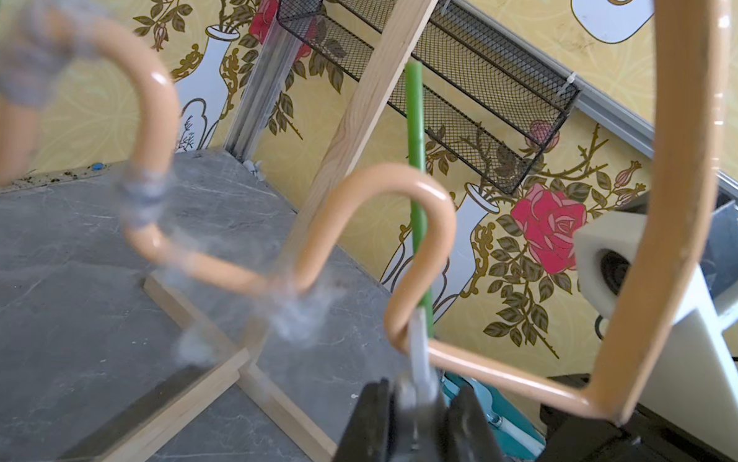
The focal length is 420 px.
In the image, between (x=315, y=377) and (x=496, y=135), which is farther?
(x=496, y=135)

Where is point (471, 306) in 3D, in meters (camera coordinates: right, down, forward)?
(0.175, 0.115, 0.699)

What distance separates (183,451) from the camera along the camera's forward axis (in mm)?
398

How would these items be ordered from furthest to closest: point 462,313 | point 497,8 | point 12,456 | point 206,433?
point 462,313, point 497,8, point 206,433, point 12,456

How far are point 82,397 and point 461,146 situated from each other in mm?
516

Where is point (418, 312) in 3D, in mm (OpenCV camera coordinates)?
(12, 16, 93)

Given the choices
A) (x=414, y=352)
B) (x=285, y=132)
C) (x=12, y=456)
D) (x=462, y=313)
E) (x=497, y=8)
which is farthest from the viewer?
(x=285, y=132)

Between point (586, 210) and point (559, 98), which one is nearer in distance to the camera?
point (559, 98)

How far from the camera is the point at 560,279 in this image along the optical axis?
620 millimetres

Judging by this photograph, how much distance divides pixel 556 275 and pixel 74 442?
578mm

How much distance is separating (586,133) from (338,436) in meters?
0.476

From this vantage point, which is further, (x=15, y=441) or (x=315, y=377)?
(x=315, y=377)

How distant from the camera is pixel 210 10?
22.92 inches

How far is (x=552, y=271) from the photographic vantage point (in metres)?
0.622

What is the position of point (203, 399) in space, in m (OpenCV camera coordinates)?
(-0.143, 0.136, 0.409)

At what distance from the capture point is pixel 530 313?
25.82 inches

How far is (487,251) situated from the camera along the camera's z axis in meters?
0.662

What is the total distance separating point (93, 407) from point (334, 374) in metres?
0.232

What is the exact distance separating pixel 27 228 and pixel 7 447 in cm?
21.9

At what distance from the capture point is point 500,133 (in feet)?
1.962

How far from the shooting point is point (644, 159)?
52.4cm

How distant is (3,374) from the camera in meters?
0.380

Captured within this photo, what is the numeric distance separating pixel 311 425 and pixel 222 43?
0.518m
